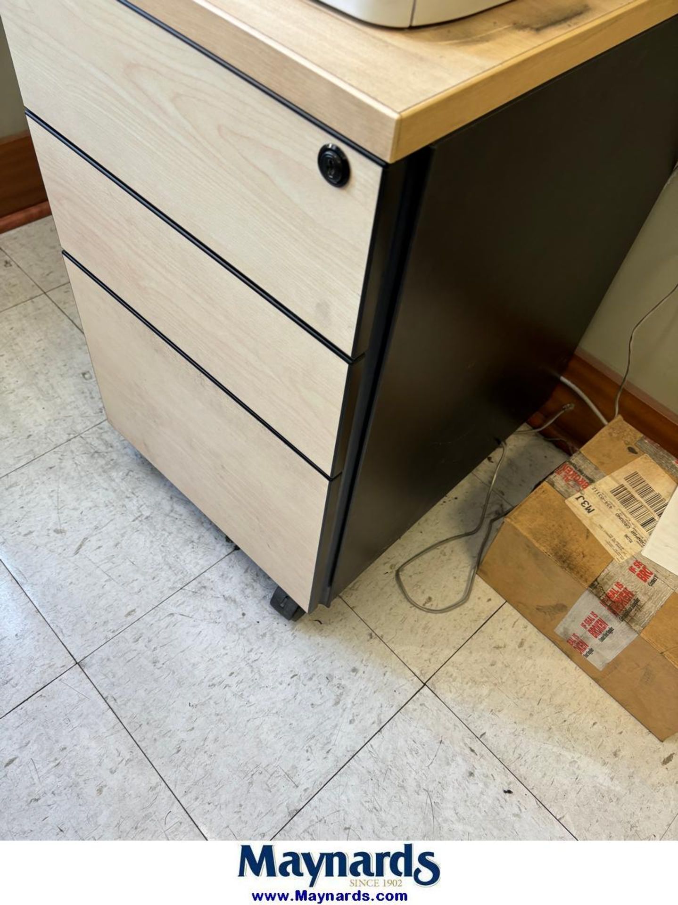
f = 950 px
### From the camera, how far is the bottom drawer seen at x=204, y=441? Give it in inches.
The camera is 39.5 in from the bottom drawer seen at x=204, y=441.

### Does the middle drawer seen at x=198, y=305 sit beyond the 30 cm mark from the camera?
yes

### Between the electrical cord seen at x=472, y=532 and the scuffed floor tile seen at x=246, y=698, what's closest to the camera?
The scuffed floor tile, I think.

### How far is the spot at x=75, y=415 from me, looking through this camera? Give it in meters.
Somewhere near 1.290 m.

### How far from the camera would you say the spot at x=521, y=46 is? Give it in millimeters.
681 mm.

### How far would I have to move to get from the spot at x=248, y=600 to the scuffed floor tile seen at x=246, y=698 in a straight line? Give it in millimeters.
Looks like 122 mm.

